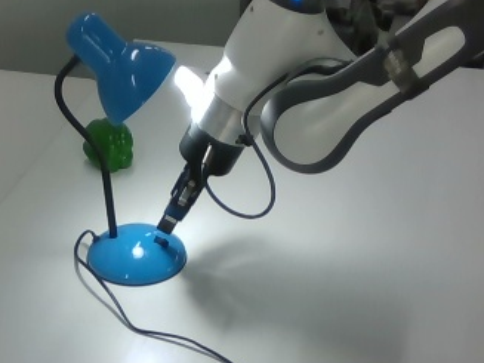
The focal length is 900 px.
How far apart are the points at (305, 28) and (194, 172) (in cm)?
22.4
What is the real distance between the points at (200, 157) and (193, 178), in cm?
3.1
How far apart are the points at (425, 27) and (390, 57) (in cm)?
4.2
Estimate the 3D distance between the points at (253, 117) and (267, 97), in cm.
2.9
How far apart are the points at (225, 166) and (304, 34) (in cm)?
19.5
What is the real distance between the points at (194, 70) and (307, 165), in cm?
23.0
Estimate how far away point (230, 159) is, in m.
1.106
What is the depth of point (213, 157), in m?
1.099
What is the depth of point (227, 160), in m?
1.106
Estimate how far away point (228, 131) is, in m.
1.064
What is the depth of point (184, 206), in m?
1.123
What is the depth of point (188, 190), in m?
1.127
